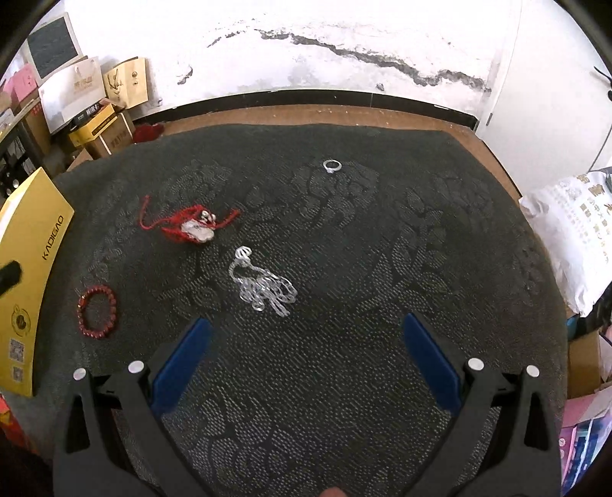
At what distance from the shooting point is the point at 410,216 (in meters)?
0.213

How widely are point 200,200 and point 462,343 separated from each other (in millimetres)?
282

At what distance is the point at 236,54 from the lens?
96.3 cm

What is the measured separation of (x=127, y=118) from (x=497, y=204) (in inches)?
70.86

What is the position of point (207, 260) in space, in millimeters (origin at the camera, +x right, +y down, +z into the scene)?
(-86, 9, 189)

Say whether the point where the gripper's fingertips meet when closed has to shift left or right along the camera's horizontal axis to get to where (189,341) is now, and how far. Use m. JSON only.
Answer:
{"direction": "left", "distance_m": 0.053}

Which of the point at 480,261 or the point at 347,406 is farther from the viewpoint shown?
the point at 480,261

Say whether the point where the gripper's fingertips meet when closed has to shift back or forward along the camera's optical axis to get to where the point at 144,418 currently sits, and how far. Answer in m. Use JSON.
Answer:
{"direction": "back", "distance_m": 0.088}

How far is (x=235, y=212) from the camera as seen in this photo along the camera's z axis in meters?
0.213

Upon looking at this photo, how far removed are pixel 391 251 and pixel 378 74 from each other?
141.6 centimetres

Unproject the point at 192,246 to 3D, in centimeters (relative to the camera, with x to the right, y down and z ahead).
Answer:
(-10.6, -0.3, 19.7)

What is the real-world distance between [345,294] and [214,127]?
0.321 m

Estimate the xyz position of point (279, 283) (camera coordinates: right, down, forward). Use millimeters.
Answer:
(-22, 25, 178)

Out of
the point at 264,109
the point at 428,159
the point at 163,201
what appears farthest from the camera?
the point at 264,109

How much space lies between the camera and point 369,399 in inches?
5.17

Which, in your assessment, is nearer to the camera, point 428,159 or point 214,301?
point 214,301

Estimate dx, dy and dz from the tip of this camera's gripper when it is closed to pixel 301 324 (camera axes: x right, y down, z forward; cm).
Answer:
(-0.6, 1.6, 3.2)

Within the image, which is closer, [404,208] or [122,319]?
[122,319]

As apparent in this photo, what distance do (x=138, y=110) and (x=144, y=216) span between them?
67.90 inches

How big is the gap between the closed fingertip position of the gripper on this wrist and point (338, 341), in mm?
42

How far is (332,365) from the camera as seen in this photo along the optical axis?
0.146 meters

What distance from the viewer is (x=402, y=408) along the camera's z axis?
12.5cm

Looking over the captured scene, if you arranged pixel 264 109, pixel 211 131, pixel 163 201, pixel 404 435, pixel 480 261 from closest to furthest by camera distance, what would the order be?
pixel 404 435 → pixel 480 261 → pixel 163 201 → pixel 211 131 → pixel 264 109

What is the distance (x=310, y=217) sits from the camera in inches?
8.31

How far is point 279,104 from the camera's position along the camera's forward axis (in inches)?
50.20

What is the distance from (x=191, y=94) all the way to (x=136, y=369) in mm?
1681

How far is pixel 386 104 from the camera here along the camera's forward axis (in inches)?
48.42
